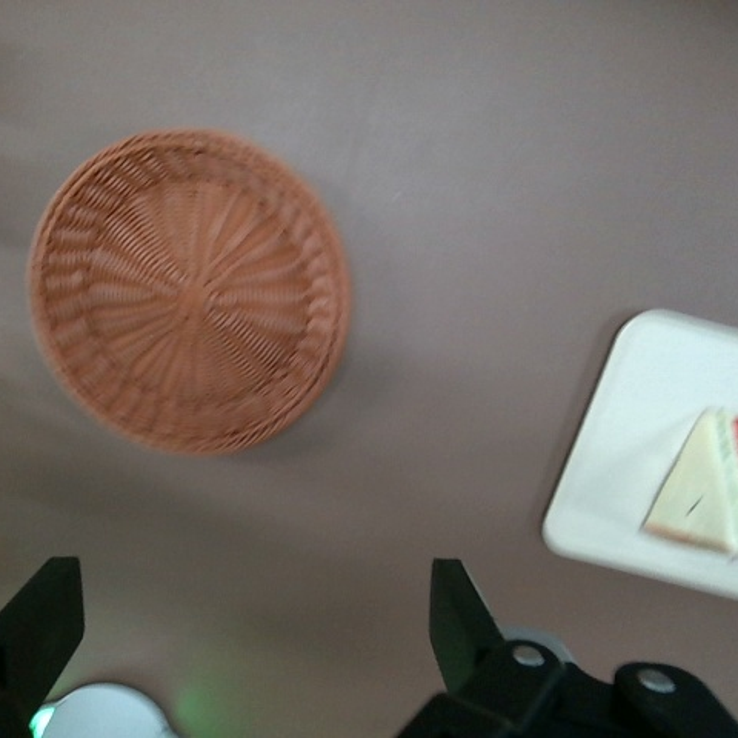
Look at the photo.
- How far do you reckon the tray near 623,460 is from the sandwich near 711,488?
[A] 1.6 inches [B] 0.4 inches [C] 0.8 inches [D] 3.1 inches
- [D]
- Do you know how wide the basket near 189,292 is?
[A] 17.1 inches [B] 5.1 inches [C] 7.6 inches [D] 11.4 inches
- [D]
